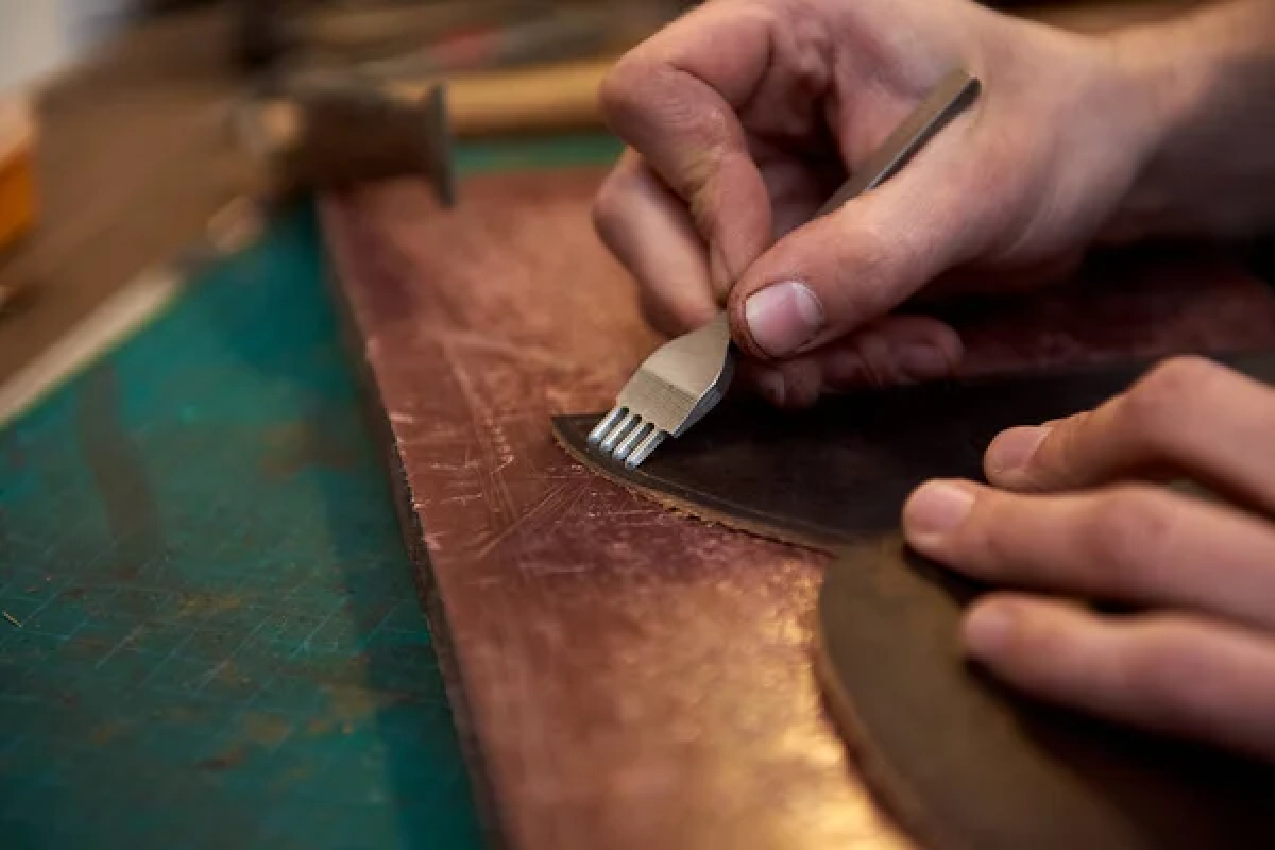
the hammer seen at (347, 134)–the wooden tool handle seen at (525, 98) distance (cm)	10.0
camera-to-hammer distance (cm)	75.7
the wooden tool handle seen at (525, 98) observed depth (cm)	82.9
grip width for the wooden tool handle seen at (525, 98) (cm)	2.7
